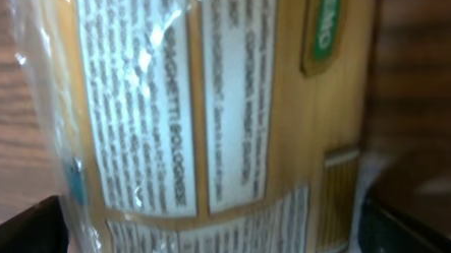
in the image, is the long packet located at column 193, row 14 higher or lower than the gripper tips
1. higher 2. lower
1.
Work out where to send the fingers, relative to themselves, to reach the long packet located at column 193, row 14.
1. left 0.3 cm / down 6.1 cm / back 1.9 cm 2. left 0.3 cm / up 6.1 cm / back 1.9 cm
2.
